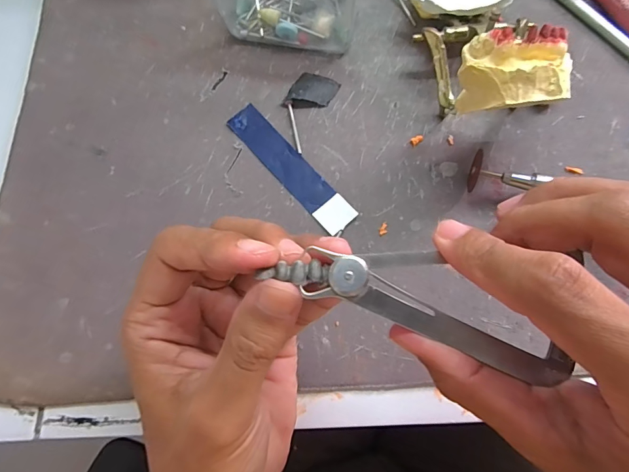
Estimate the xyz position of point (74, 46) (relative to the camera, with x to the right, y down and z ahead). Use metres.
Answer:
(-0.166, -0.133, 0.292)

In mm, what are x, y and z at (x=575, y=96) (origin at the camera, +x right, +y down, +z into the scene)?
(175, -94, 254)

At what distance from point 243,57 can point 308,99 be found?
2.35 inches

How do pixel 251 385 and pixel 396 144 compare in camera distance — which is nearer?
pixel 251 385

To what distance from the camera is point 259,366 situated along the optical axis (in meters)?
0.140

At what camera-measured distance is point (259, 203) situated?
0.813 feet

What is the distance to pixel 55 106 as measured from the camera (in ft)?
0.912

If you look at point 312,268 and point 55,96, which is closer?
point 312,268

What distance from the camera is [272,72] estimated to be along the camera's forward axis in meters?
0.275

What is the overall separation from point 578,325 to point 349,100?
0.682 feet

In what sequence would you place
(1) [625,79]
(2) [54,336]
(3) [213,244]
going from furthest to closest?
(1) [625,79]
(2) [54,336]
(3) [213,244]

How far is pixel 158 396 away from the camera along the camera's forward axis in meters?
0.159

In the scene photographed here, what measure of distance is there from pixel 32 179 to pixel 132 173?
0.060 meters

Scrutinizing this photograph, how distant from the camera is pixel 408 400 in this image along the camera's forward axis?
211 millimetres

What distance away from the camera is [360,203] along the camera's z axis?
0.798ft

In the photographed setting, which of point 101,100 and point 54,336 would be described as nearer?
point 54,336

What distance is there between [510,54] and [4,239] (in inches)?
11.53

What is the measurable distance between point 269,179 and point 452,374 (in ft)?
0.536

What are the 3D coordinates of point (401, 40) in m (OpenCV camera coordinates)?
(0.062, -0.138, 0.276)

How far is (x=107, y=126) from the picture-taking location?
27.1 cm

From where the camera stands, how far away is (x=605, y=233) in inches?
4.13

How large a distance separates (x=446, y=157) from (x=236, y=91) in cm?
14.5

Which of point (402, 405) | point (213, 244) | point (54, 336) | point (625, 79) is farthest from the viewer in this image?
point (625, 79)
